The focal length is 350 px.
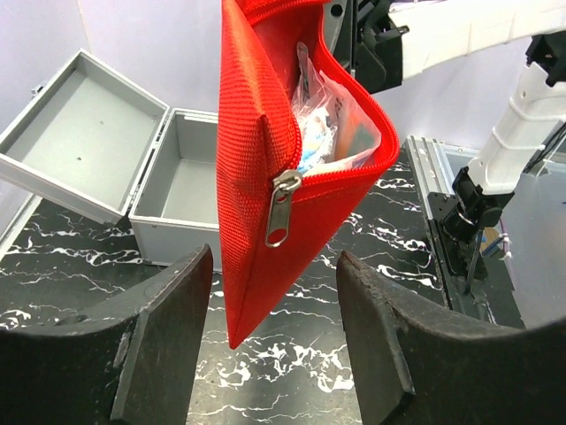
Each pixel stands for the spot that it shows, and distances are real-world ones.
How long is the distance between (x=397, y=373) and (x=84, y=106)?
600 millimetres

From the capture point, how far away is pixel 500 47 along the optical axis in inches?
27.26

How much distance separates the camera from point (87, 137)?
0.512 metres

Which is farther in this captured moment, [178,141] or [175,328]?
[178,141]

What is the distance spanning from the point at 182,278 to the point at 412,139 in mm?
853

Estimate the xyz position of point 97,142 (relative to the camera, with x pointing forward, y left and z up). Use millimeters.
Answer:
(520, 270, 108)

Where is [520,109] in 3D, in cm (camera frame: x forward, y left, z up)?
(44.8, -31.9, 13.8)

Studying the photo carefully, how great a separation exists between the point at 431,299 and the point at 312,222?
1.717 feet

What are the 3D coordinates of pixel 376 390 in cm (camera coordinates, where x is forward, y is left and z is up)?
(8.7, -2.5, -4.5)

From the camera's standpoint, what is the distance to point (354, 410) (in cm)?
44.9

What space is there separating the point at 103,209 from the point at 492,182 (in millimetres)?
565

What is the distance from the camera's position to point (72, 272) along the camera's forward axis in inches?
20.47

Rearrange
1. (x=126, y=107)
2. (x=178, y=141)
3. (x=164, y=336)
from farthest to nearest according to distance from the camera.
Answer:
1. (x=178, y=141)
2. (x=126, y=107)
3. (x=164, y=336)

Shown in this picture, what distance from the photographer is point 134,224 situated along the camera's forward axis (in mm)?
463

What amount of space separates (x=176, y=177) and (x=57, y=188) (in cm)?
26.4

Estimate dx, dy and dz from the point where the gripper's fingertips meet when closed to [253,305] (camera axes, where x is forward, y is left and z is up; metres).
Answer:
(0.005, 0.008, -0.021)

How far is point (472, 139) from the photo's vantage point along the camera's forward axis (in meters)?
0.854

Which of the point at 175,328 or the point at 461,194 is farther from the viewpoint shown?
the point at 461,194

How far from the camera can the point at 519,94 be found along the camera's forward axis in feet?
1.451

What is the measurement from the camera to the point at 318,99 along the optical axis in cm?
17.4

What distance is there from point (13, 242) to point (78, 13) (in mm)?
470

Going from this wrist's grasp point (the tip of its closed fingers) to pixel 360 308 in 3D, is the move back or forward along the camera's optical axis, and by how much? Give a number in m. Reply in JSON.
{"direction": "back", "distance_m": 0.046}

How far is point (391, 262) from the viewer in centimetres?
60.9

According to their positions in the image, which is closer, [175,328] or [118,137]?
[175,328]

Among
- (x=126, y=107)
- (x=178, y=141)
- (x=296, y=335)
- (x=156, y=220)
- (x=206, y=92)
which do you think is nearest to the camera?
(x=156, y=220)

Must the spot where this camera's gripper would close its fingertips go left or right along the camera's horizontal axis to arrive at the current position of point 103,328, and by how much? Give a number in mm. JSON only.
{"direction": "left", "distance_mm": 32}

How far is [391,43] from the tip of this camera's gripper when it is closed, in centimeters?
28.4
